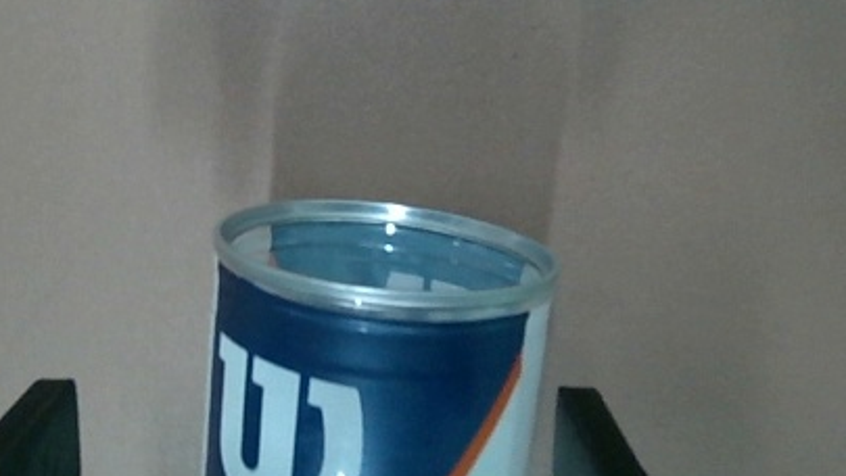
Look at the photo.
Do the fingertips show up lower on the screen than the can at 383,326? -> yes
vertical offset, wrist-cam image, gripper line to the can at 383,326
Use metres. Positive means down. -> -0.028
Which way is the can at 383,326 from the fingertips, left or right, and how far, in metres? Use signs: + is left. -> -0.013
